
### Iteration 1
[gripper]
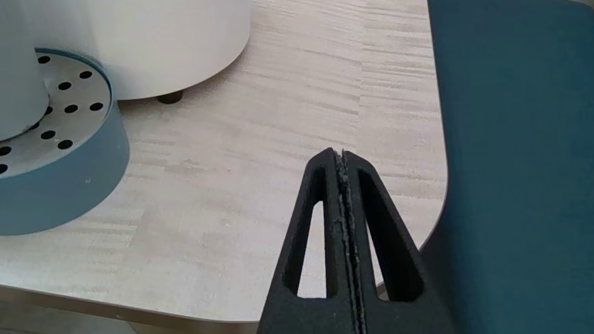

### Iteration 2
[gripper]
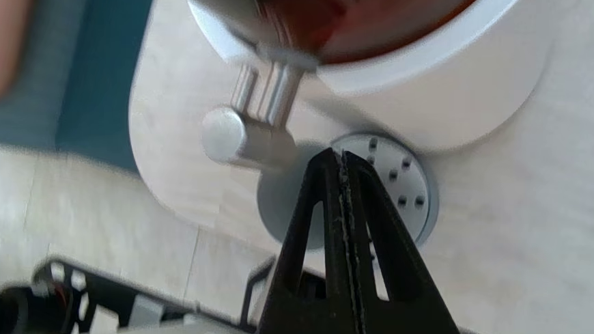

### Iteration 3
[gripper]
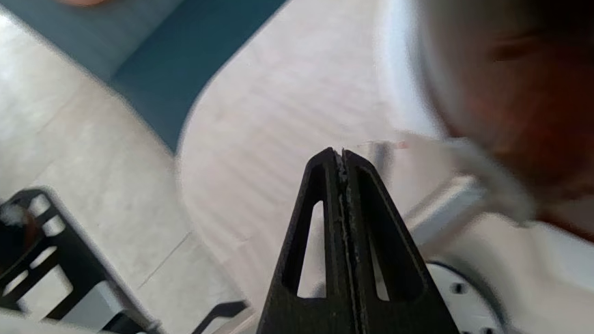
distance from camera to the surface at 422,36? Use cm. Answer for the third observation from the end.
It's 44.1 centimeters away.
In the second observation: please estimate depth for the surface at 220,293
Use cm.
The camera is 142.8 centimeters from the surface at 220,293.
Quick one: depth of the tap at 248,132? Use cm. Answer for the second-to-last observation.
Around 19.3 centimeters.
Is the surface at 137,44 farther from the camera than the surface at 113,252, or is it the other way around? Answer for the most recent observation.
The surface at 113,252 is more distant.
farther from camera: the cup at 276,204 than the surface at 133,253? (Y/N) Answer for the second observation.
N.
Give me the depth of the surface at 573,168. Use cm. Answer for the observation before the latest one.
35.6 centimeters or so.
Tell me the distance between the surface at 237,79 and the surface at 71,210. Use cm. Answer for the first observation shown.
Just about 17.1 centimeters.
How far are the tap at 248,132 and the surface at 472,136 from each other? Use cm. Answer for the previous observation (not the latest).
Roughly 23.5 centimeters in a straight line.
